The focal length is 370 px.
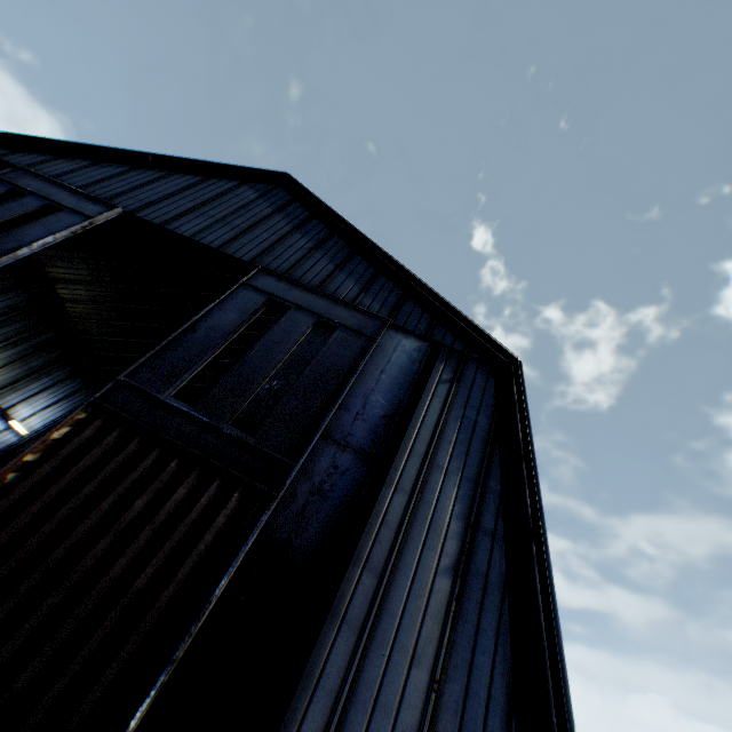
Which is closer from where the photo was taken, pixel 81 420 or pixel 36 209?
pixel 81 420

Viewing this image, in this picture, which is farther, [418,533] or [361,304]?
[361,304]

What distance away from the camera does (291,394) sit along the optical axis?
8820 millimetres

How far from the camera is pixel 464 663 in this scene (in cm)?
606

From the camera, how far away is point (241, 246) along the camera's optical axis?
1280 centimetres

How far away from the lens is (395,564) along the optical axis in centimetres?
689

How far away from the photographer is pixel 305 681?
221 inches

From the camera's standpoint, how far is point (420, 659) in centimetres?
601

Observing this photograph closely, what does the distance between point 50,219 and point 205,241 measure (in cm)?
471

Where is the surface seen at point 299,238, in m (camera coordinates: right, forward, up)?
(-2.51, 13.75, 4.79)

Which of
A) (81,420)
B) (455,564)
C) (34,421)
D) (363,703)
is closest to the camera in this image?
(363,703)

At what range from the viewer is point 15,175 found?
1312 centimetres

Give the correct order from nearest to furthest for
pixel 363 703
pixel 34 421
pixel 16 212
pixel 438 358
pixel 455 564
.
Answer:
pixel 363 703, pixel 455 564, pixel 438 358, pixel 16 212, pixel 34 421

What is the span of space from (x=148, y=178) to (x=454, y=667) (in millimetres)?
18441

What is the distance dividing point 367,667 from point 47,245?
1386cm

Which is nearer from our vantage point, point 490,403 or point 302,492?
point 302,492

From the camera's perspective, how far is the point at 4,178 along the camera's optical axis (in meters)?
12.7

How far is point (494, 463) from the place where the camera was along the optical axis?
8.69 m

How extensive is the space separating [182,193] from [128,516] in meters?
12.8

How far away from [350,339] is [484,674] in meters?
7.68

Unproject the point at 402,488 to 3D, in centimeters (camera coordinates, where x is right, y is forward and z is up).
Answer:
(78, 789, -265)

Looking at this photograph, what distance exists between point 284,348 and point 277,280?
295 cm

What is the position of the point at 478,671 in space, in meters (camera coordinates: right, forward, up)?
(1.85, 6.02, -5.04)
